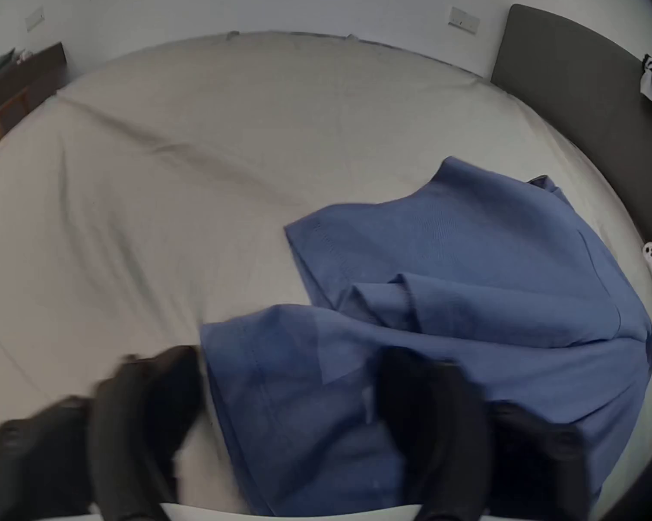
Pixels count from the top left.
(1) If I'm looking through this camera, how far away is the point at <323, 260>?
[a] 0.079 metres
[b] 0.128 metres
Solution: b
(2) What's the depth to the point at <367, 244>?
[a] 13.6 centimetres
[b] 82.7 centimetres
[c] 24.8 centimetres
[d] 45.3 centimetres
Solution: a
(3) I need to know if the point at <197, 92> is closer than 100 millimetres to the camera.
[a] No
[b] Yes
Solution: a
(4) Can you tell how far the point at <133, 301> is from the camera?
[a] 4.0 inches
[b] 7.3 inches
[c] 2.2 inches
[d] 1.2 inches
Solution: a
